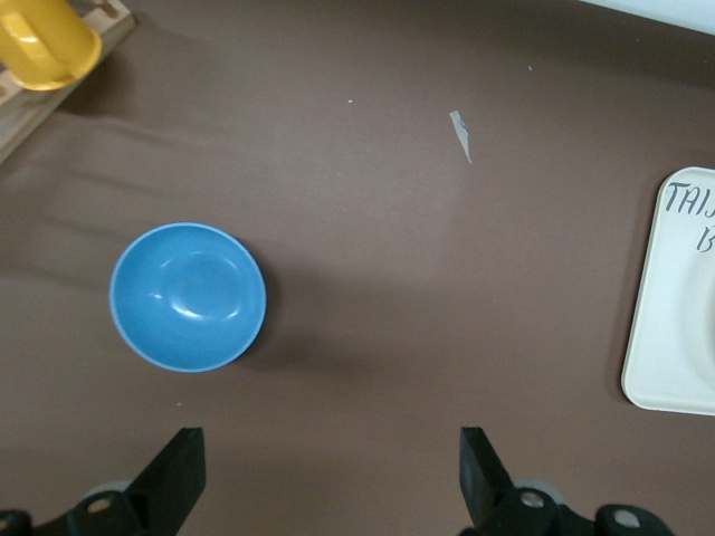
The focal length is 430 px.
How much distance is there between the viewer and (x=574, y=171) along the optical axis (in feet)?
1.47

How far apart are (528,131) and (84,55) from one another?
15.84 inches

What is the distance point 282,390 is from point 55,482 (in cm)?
25.2

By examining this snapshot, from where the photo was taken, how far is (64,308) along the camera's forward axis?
424 millimetres

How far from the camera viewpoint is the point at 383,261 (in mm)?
442

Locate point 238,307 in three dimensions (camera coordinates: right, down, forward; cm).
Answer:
(-11.9, 3.4, 41.9)

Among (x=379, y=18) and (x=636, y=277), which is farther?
(x=636, y=277)

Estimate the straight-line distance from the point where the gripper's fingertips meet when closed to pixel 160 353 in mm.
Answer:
287

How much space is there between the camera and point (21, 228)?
0.41m

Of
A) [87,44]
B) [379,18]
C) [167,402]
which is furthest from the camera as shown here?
[167,402]

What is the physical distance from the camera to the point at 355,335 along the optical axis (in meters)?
0.45

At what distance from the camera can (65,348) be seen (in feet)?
1.41

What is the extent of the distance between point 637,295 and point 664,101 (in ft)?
0.67

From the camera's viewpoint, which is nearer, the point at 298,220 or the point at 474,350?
the point at 298,220

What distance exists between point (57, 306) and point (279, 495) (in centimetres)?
29.9

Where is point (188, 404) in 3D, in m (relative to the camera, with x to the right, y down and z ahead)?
(-0.179, 0.136, 0.444)

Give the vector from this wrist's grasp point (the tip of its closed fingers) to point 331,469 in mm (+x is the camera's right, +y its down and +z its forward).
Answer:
(-22, 149, 299)

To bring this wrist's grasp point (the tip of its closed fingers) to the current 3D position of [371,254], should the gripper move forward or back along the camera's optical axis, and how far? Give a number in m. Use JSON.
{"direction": "forward", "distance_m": 0.276}

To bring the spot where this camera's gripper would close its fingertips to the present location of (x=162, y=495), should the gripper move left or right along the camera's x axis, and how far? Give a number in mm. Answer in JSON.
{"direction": "left", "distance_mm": 45}

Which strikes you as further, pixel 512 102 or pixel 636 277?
pixel 636 277

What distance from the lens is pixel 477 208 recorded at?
0.44 metres

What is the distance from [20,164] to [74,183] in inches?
1.98

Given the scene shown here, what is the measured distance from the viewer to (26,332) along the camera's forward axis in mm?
424

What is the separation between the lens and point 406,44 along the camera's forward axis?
1.377 feet

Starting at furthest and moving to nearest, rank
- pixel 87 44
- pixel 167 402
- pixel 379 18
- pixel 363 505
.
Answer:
pixel 363 505, pixel 167 402, pixel 379 18, pixel 87 44

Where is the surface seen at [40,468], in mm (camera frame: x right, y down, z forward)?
(-329, 201, 440)

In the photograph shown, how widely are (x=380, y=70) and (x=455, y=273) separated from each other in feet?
0.70
